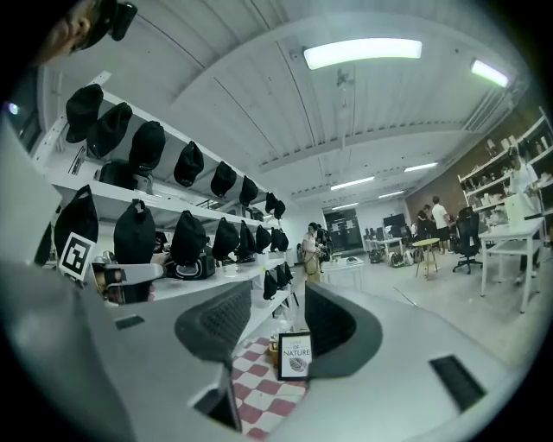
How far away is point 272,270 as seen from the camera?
1.256 m

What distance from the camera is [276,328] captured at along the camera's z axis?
4.205 ft

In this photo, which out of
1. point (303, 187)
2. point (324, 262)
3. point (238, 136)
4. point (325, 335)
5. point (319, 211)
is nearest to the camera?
point (325, 335)

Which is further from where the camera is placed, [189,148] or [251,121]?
[251,121]

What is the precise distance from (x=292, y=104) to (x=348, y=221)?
13.481ft

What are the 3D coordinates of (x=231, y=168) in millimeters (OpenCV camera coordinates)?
(-306, -345, 828)

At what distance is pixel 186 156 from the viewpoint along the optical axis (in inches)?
21.00

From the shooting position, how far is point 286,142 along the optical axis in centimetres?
205.5

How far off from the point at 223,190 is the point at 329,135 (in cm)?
212.6

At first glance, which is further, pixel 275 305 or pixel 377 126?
pixel 377 126

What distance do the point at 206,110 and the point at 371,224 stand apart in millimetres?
5218

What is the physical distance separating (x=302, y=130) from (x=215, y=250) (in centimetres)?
211.6

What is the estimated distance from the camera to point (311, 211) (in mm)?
4715

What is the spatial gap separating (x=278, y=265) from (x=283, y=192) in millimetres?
3155

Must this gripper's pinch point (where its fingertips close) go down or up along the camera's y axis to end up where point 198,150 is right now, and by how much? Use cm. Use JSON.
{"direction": "up", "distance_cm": 44.4}

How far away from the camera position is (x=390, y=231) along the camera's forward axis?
3408 mm

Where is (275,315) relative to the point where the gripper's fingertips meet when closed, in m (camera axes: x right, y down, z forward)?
(-0.008, 1.573, 1.791)

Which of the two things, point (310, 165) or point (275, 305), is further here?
point (310, 165)

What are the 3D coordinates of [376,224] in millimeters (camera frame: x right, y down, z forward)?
(3471, 166, 3852)

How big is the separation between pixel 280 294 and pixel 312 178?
3.043 meters

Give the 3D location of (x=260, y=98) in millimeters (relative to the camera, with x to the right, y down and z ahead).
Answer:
(-189, -1468, 1239)

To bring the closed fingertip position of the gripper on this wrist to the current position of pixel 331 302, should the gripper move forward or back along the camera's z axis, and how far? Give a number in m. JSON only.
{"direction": "back", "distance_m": 0.033}

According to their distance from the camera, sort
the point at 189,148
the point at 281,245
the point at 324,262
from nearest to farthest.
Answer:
the point at 189,148 → the point at 281,245 → the point at 324,262

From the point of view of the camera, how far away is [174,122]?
3.993 ft

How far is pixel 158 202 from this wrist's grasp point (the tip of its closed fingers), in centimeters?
60.8

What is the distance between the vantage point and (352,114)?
1.472 metres

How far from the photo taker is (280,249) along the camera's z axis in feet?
5.034
